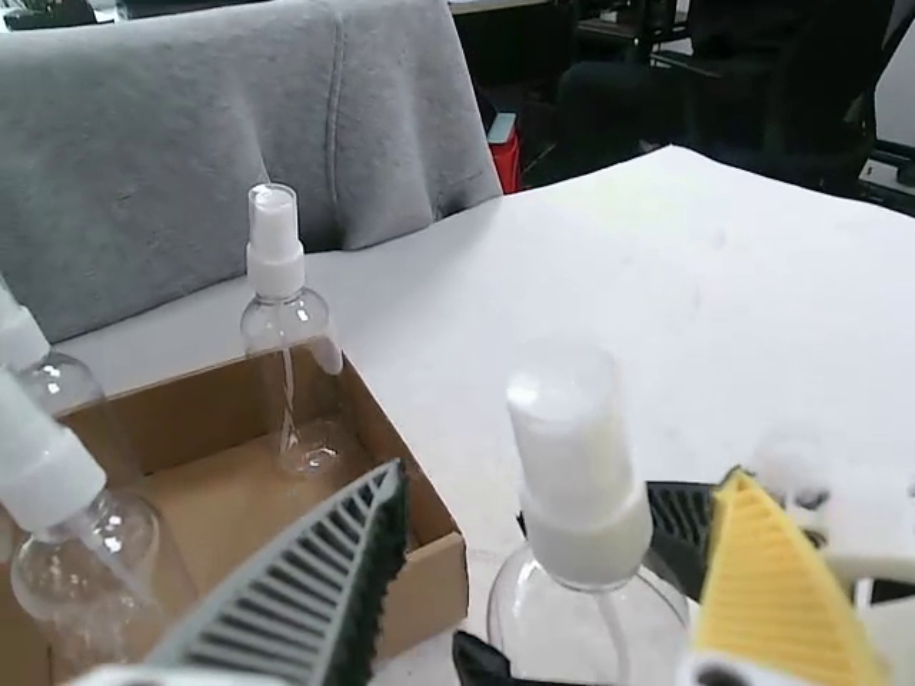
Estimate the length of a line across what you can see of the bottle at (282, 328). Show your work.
Actual size ≈ 4.0 cm
Opposite edges: (243, 340), (329, 315)
Size in pixels = √((329 - 243)² + (340 - 315)²) = 90 px
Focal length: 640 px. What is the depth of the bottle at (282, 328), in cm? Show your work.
Depth = focal length × actual size / size in pixels = 640 × 4.0 / 90 = 28.4 cm
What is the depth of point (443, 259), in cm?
47.0
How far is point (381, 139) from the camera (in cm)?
47.2
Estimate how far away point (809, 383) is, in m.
0.34
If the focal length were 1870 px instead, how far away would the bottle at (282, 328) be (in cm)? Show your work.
Depth = focal length × actual size / size in pixels = 1870 × 4.0 / 90 = 83.1 cm
